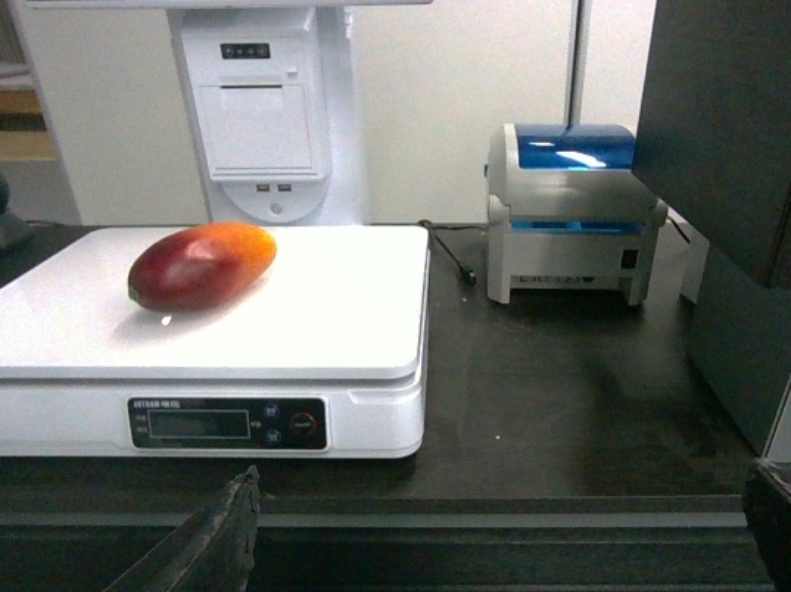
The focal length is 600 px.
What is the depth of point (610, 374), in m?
0.543
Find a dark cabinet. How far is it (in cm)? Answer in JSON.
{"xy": [769, 124], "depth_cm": 30.3}
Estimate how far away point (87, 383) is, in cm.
38.7
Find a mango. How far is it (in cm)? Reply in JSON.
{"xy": [201, 265], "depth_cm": 42.0}
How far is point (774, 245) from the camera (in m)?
0.301
